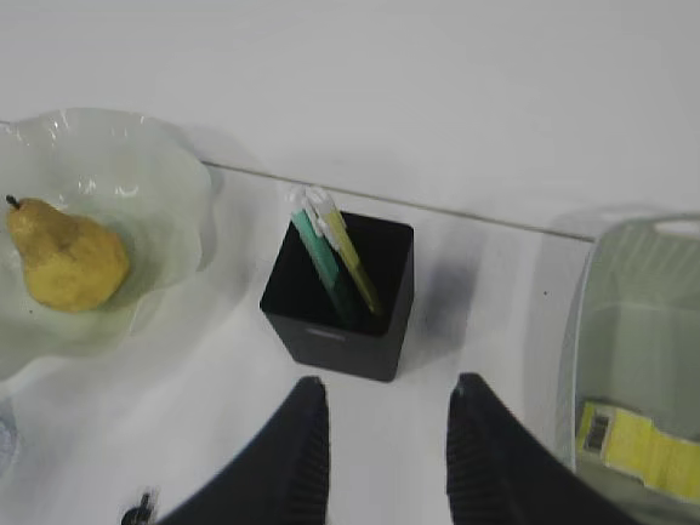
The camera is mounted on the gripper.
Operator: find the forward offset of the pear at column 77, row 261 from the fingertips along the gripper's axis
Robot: 11 inches.
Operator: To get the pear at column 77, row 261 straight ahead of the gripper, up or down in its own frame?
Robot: Down.
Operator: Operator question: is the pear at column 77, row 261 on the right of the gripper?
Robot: No.
